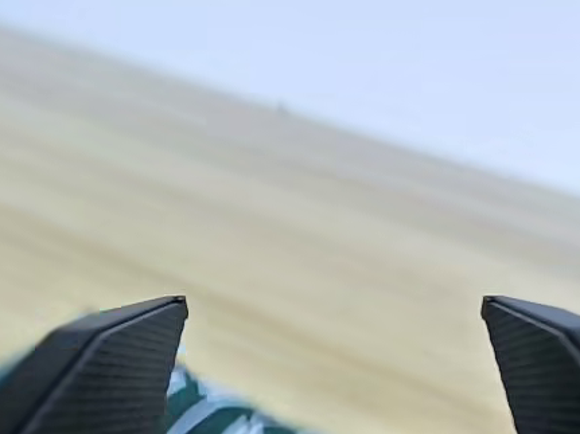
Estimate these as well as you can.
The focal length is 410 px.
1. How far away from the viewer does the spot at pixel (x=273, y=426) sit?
It's roughly 18.0cm from the lens.
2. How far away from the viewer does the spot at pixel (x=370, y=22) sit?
It's roughly 66.5cm from the lens.
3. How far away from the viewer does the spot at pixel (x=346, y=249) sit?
It's roughly 34.9cm from the lens.
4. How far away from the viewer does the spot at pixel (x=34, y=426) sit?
It's roughly 5.5cm from the lens.
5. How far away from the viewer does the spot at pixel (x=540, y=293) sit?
It's roughly 32.4cm from the lens.
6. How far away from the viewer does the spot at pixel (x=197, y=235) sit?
It's roughly 33.5cm from the lens.
